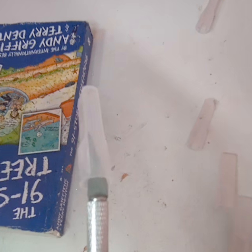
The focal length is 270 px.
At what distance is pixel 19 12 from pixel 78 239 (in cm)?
28.1

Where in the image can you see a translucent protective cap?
(95, 134)

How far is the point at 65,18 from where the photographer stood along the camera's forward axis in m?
0.329

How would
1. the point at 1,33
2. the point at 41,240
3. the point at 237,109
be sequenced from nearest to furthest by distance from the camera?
the point at 41,240 < the point at 237,109 < the point at 1,33

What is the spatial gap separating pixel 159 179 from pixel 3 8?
301 mm

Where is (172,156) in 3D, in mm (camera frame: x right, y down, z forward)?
(38, 25, 227)

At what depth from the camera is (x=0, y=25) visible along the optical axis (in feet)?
0.951

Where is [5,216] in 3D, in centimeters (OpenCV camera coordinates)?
(-9.7, 6.7, 19.6)

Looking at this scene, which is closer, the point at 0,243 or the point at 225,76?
the point at 0,243

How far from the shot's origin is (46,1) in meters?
0.350

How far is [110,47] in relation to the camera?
295mm

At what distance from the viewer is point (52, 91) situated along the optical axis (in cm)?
24.8

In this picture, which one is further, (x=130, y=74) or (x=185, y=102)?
(x=130, y=74)

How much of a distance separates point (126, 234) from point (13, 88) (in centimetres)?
16.5

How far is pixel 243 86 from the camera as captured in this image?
246mm

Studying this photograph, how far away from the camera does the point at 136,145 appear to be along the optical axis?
237 millimetres

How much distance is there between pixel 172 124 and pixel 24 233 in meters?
0.158

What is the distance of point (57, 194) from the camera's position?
20.3 centimetres
